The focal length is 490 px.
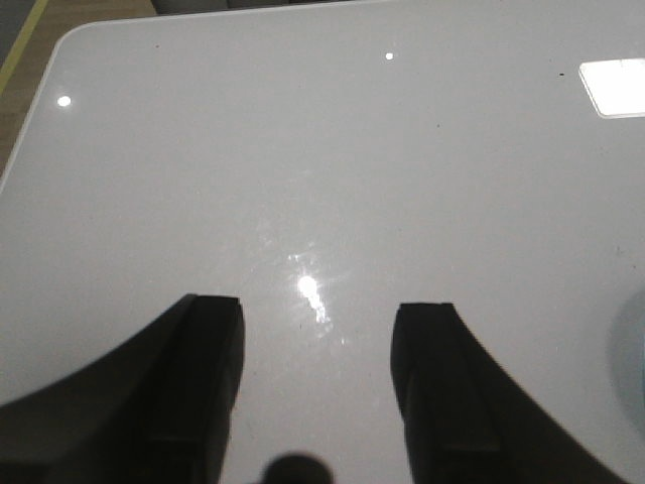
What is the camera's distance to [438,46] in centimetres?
61.7

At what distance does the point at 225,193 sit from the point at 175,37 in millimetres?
284

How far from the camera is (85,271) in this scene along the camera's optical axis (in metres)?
0.463

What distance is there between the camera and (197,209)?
19.58 inches

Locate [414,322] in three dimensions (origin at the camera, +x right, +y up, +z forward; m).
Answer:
(0.019, -0.022, 0.105)

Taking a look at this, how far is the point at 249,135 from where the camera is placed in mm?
552

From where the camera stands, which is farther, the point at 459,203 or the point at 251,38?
the point at 251,38

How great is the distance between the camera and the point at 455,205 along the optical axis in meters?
0.478

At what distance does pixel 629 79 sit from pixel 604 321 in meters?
0.311

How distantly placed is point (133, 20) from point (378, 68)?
14.04 inches

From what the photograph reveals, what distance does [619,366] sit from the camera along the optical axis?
0.381 metres

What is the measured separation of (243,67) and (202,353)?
57.5cm

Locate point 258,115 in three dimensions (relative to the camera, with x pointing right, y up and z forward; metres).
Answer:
(-0.075, 0.120, 0.570)

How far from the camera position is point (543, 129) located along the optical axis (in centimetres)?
52.7

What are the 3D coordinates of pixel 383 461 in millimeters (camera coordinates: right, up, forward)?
(43, -171, 354)

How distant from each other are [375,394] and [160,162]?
0.331 m

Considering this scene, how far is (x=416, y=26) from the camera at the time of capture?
0.643m

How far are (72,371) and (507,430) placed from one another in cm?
41.7

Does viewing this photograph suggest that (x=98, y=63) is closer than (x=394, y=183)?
No

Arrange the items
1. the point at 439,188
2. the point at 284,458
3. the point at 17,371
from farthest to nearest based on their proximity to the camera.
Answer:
1. the point at 439,188
2. the point at 17,371
3. the point at 284,458

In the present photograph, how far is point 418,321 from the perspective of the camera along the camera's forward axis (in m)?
0.106

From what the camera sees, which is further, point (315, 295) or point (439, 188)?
point (439, 188)

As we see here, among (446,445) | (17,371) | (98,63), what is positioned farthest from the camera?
(98,63)
